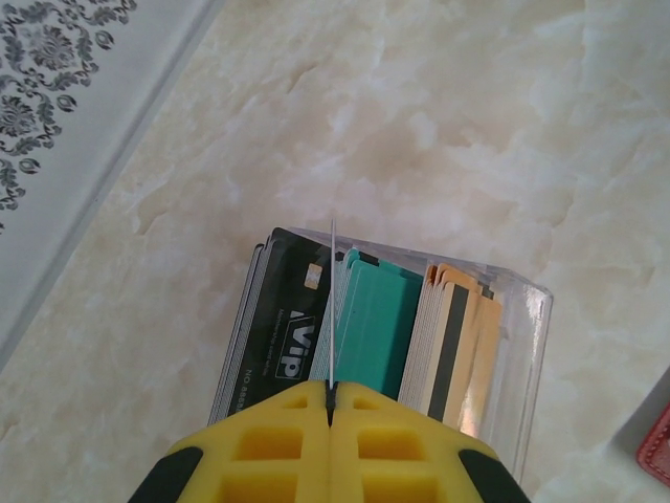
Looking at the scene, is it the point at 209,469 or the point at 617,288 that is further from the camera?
the point at 617,288

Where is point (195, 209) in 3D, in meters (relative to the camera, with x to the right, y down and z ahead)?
(-0.099, -0.034, 0.306)

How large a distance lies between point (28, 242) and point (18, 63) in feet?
0.488

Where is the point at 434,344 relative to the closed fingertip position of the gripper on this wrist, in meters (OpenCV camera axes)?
(0.042, 0.001, 0.070)

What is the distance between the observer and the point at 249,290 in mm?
174

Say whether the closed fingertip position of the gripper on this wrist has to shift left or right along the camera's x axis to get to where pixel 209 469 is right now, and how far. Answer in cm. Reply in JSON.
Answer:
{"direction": "left", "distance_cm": 1.8}

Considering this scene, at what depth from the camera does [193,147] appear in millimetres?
322

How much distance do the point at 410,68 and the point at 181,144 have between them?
185 millimetres

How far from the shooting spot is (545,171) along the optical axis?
0.213 meters

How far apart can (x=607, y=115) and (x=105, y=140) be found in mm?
377

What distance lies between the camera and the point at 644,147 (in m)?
0.197

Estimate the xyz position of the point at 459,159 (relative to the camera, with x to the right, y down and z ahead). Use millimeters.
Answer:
(74, -54, 233)

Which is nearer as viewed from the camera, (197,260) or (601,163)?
(601,163)

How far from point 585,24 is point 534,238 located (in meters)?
0.122

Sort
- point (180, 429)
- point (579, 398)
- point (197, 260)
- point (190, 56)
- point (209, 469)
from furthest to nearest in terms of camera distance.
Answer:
point (190, 56) > point (197, 260) > point (180, 429) > point (579, 398) > point (209, 469)

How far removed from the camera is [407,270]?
18.4 centimetres

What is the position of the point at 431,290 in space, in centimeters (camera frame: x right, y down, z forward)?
(4.2, 1.5, 16.8)

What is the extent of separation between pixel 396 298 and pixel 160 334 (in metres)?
0.191

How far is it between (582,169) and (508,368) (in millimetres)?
107

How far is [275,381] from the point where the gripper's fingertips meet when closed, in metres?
0.089

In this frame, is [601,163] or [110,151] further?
[110,151]

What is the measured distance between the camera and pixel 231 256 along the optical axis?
0.927 feet

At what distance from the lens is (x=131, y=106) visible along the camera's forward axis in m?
0.363

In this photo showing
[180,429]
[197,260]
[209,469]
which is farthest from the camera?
[197,260]

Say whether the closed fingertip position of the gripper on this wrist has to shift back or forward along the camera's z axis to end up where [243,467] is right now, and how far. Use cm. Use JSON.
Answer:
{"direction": "back", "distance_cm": 3.5}

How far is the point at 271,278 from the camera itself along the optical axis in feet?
0.571

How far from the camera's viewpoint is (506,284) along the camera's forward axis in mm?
208
